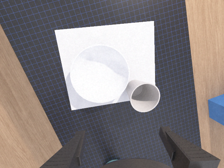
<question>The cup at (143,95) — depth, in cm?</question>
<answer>45.2cm</answer>
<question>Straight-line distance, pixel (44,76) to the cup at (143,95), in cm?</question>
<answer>32.3cm</answer>
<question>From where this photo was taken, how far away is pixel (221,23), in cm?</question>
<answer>116.7cm</answer>
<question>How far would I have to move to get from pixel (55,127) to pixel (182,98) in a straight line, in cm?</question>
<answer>47.5cm</answer>
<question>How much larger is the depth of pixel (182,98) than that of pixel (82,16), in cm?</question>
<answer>12.5cm</answer>
